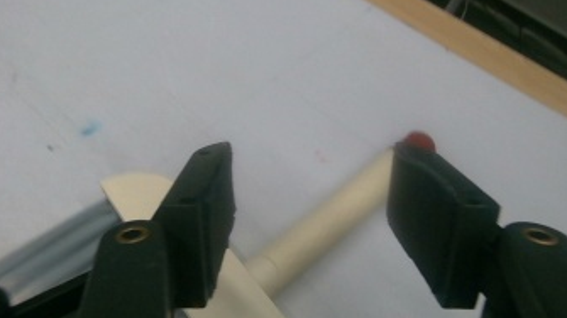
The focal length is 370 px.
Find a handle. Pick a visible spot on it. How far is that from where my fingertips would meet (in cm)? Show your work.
Where the fingertips would meet: at (311, 181), depth ≈ 11.2 cm
Handle: at (330, 219), depth ≈ 21.2 cm
Ahead = object depth - fingertip depth = 21.2 - 11.2 = 10.0 cm
Right of the fingertips ≈ 1.9 cm
Down from the fingertips ≈ 2.7 cm
Total distance = sqrt(ahead^2 + right^2 + down^2) = sqrt(10.0^2 + 1.9^2 + 2.7^2) = 10.5 cm
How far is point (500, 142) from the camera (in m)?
0.28
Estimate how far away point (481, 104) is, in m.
0.30
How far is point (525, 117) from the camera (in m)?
0.30
